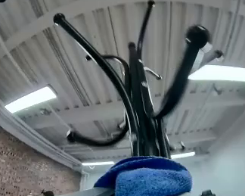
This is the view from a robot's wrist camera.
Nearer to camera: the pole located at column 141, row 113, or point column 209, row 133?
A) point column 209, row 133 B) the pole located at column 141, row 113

B) the pole located at column 141, row 113

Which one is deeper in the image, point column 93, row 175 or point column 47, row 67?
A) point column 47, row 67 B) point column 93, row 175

B) point column 93, row 175

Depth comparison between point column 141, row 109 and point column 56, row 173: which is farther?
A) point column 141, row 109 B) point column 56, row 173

B) point column 56, row 173

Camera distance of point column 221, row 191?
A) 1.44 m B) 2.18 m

B) 2.18 m

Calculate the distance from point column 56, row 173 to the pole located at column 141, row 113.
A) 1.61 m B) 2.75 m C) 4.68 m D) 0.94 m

C) 4.68 m

